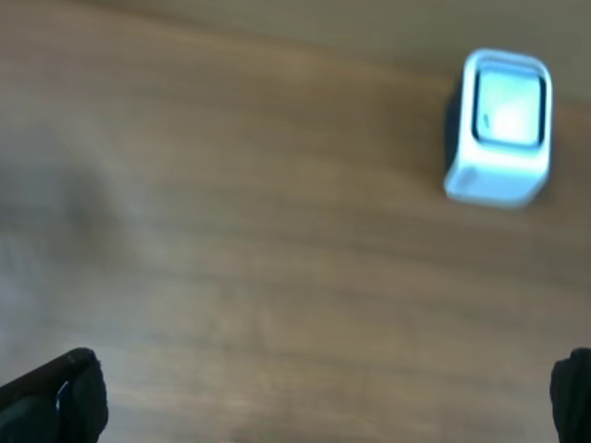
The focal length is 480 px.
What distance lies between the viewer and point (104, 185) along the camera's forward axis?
1.478 feet

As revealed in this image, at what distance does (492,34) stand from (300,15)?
0.660ft

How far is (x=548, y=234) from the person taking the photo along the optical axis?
466mm

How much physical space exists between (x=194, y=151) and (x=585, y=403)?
42.8 centimetres

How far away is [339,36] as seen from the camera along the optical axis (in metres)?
0.513

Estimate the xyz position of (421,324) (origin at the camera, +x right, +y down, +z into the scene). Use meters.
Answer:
(0.112, 0.091, 0.418)

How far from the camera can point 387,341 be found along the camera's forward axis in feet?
1.343

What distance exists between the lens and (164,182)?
45.7 cm

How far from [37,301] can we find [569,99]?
590 mm

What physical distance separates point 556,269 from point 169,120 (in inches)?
16.11

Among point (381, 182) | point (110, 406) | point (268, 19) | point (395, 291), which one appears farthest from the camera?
point (268, 19)

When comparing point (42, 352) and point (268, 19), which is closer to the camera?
point (42, 352)

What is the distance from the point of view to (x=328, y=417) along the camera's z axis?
0.382 metres

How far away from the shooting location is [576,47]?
1.541 ft

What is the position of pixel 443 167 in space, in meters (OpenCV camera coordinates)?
(0.155, -0.056, 0.488)

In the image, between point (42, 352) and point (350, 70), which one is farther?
point (350, 70)

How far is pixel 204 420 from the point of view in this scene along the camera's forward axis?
376 millimetres

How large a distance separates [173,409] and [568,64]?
20.23 inches

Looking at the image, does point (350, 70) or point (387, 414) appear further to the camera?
point (350, 70)

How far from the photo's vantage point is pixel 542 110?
16.92 inches

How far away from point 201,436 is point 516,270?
31.3 centimetres

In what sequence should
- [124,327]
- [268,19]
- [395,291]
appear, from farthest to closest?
[268,19] > [395,291] > [124,327]

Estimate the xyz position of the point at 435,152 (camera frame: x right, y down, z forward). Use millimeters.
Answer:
(148, -73, 495)
